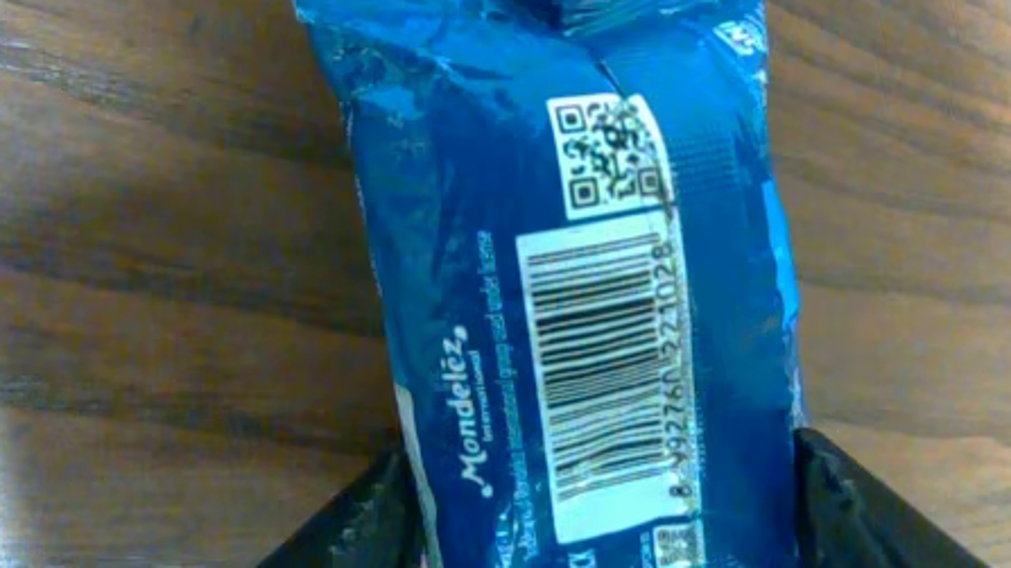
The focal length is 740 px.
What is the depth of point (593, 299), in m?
0.073
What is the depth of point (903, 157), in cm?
13.7
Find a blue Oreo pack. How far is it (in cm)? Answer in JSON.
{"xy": [548, 78], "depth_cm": 7.0}
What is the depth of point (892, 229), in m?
0.139
